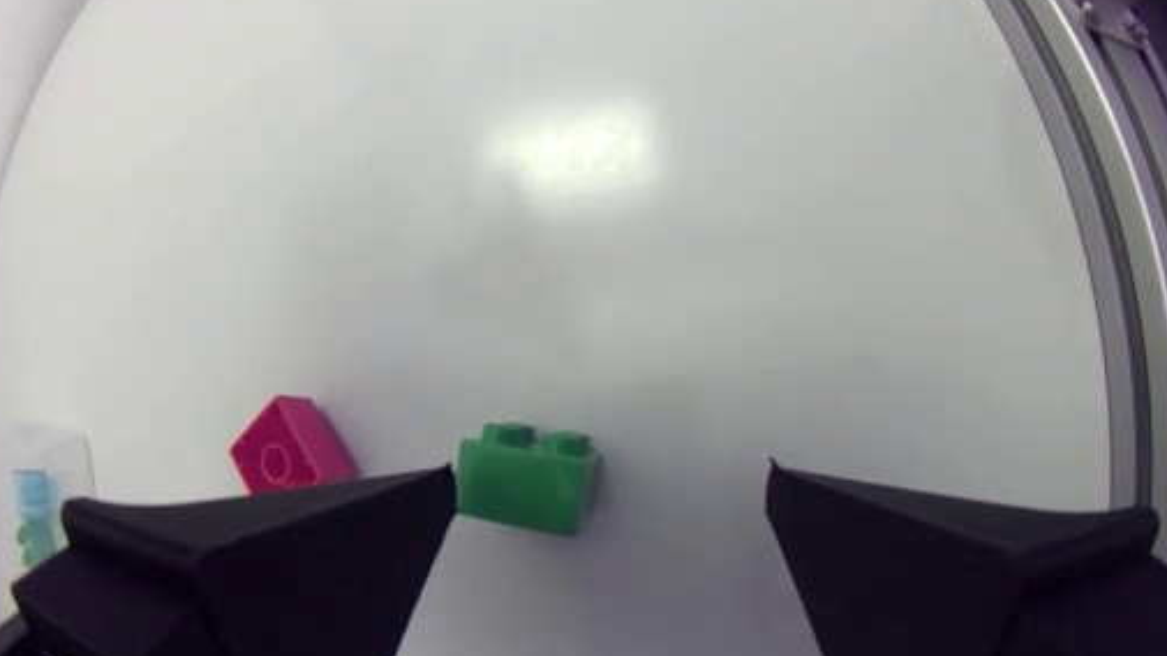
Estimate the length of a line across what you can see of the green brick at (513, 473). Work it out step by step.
Physical span ≈ 3.3 cm
Edge pixels: (459, 464), (591, 488)
Apparent span = √((591 - 459)² + (488 - 464)²) = 134 px
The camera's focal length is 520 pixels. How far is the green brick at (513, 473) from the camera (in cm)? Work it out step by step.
Depth = focal length · physical span / apparent span = 520 · 3.3 / 134 = 12.8 cm
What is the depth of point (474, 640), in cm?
14.6
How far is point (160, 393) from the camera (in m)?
0.172
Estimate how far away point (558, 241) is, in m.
0.160
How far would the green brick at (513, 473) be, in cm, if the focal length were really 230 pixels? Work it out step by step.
Depth = focal length · physical span / apparent span = 230 · 3.3 / 134 = 5.7 cm
